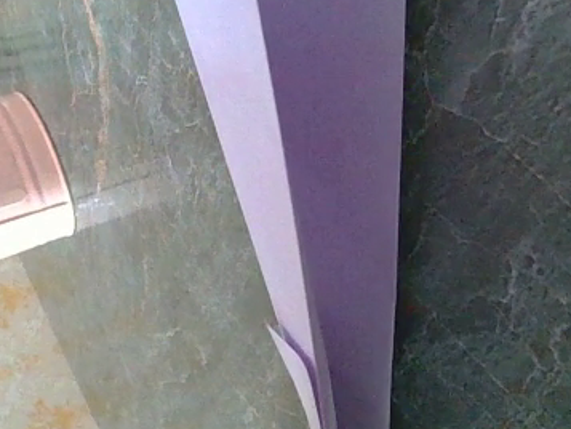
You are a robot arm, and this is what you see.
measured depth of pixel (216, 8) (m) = 0.16
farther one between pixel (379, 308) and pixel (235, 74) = pixel (235, 74)
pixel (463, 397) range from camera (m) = 0.13
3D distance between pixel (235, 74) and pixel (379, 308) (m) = 0.07
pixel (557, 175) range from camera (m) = 0.10
